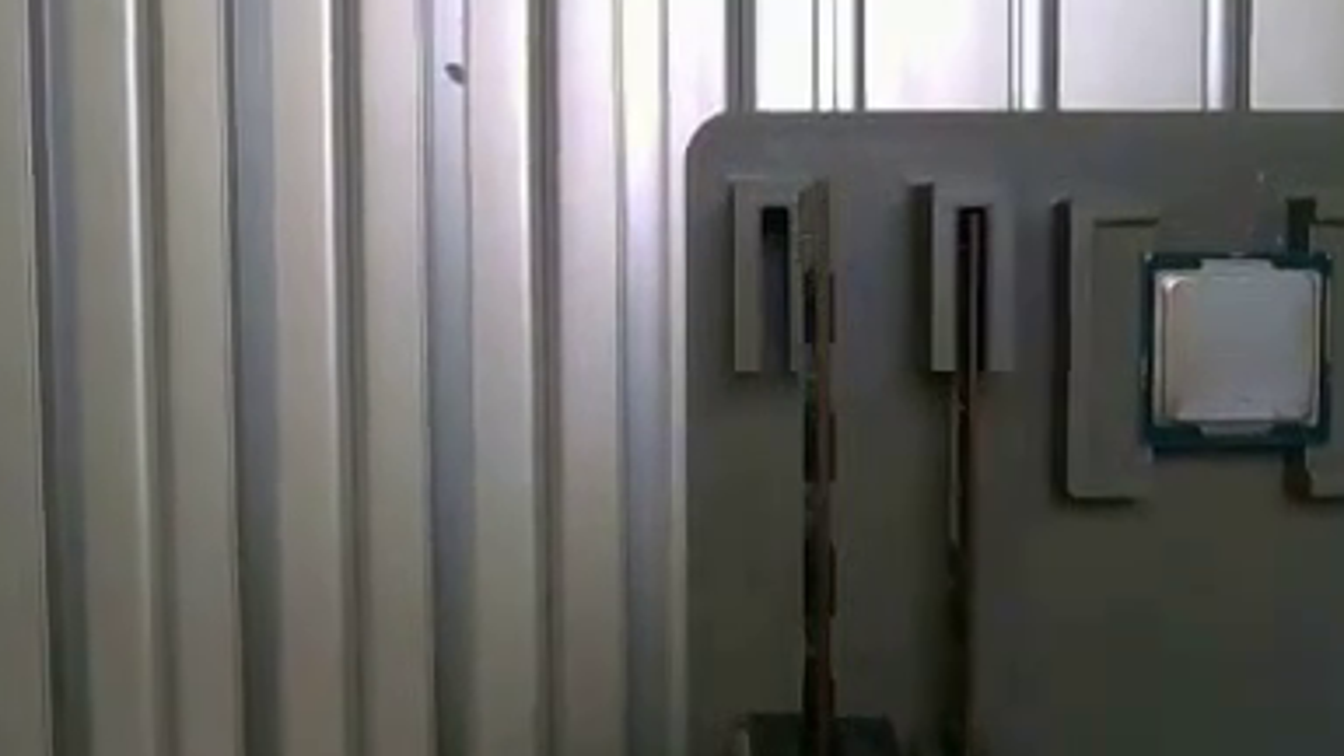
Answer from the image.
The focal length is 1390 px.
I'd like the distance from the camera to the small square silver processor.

10.3 in

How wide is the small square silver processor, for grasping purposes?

1.3 in

